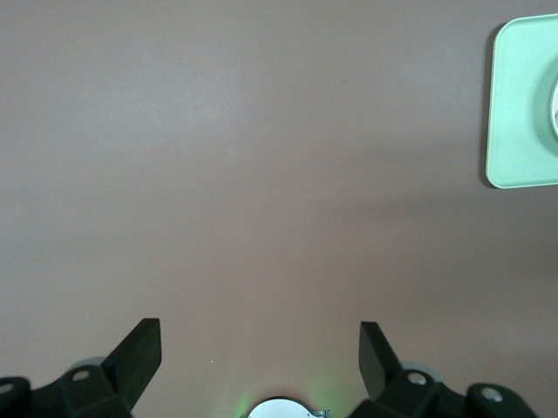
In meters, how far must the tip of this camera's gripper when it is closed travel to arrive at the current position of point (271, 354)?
0.564

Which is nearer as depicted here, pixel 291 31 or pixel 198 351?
pixel 291 31

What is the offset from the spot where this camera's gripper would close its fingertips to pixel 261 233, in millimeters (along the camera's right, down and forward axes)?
(-27, -24, 454)

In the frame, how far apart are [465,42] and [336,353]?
1.971 feet

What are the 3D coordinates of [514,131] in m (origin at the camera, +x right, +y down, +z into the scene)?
(0.389, -0.135, 0.559)

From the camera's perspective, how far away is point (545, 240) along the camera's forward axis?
60.6cm

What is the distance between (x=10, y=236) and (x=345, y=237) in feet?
2.064

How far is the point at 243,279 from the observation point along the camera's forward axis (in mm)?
642

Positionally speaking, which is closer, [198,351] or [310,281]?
[310,281]

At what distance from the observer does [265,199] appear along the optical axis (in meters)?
0.603

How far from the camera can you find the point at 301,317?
0.658 meters

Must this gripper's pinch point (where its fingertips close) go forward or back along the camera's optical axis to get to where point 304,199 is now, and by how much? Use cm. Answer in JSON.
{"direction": "forward", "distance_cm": 43.7}

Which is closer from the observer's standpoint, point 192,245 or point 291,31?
point 291,31

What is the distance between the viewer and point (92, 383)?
104mm

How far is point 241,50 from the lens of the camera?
0.543 metres

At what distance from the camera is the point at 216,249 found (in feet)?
2.064

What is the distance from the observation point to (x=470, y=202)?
1.945 feet

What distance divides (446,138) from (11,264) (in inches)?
32.93

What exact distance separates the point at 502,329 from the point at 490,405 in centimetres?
69.3

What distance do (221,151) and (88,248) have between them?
31.8 cm

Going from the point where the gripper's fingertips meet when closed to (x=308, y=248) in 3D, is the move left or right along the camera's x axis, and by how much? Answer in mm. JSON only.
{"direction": "right", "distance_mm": 59}

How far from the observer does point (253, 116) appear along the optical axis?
0.568 metres

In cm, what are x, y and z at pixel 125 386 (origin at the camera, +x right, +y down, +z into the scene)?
(-5.6, 6.2, 12.0)

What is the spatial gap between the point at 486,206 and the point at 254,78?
46.0cm

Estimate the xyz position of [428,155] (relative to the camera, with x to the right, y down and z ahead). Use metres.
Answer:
(0.251, -0.098, 0.576)
